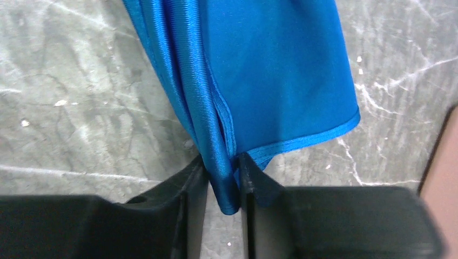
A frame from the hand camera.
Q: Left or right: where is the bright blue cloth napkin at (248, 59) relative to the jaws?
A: Hmm, right.
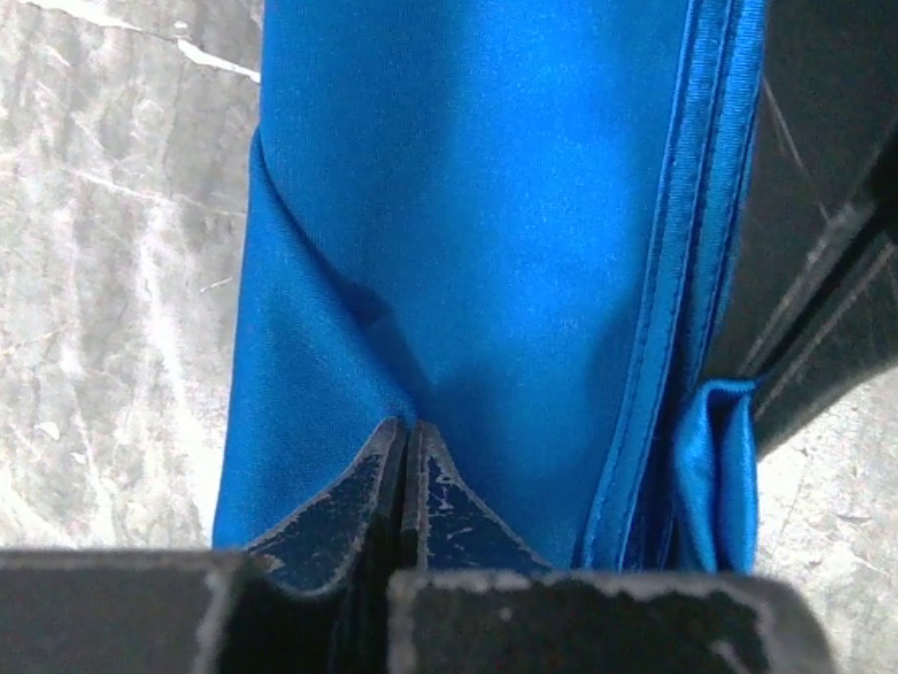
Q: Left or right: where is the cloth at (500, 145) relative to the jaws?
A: Hmm, right.
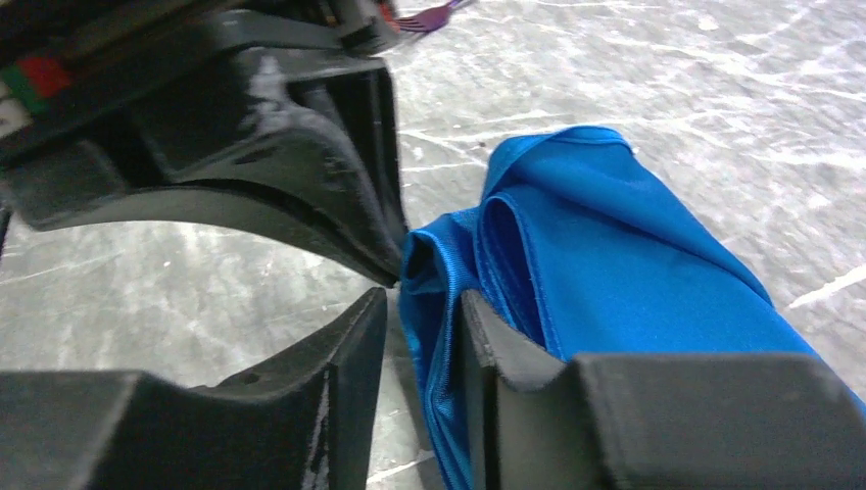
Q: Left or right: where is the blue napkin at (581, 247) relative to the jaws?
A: Hmm, right.
